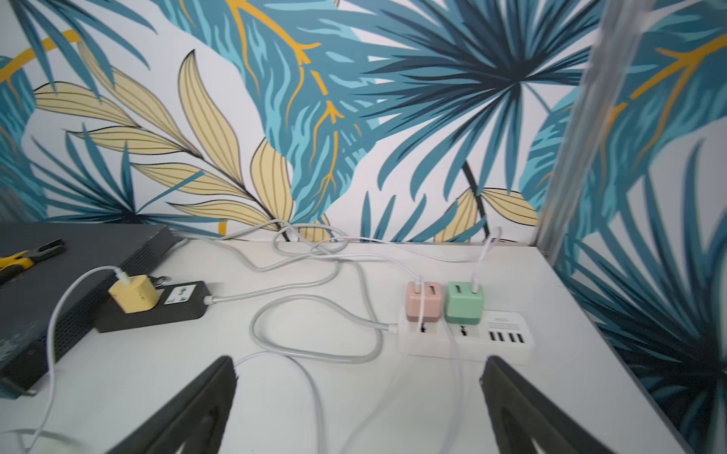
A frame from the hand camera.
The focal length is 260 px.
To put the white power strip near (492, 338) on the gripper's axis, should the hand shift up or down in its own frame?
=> down
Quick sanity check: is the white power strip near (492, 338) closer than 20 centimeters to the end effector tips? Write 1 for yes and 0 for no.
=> 0
